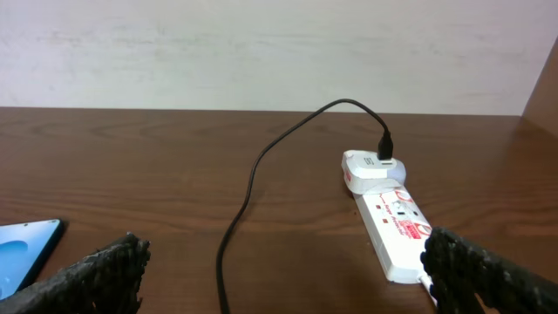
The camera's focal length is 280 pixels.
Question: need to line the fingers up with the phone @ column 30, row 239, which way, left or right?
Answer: left

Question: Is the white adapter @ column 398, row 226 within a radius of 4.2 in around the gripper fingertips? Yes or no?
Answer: No.

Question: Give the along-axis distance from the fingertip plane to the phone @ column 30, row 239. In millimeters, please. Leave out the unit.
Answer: 158

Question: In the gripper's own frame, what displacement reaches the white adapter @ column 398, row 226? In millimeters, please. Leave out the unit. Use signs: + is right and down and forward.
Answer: (128, 121, 170)

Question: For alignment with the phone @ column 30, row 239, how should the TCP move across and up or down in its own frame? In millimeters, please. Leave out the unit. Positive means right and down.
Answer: (-261, 132)

